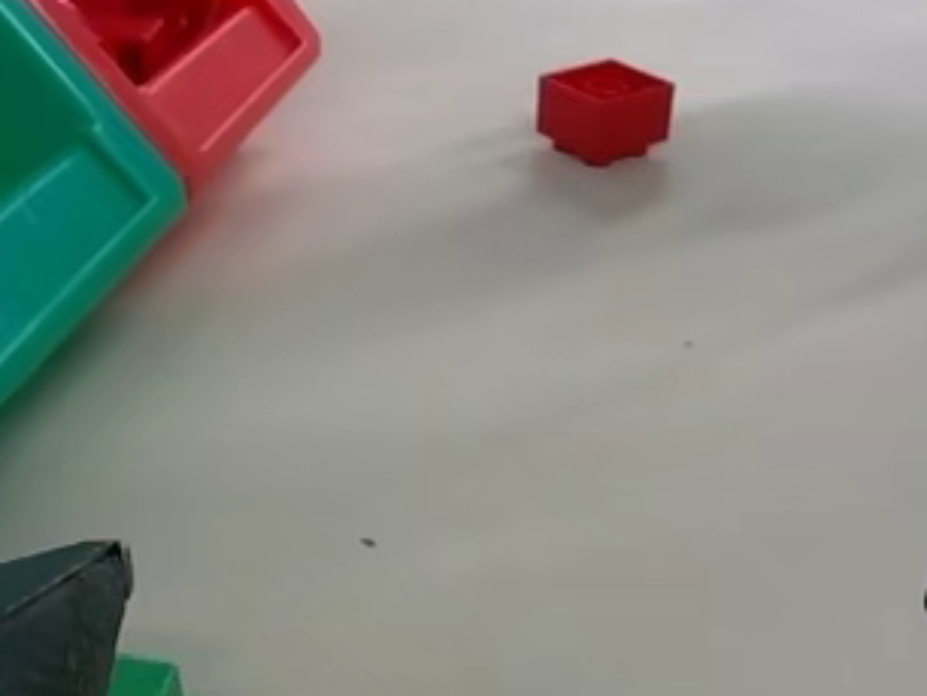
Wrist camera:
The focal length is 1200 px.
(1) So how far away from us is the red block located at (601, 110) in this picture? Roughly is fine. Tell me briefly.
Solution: 358 mm, roughly.
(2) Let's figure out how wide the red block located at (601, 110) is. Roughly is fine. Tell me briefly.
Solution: Maybe 40 mm.
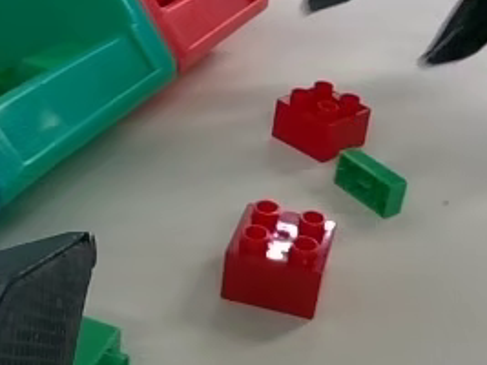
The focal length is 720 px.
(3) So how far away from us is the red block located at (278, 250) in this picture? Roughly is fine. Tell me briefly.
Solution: 224 mm, roughly.
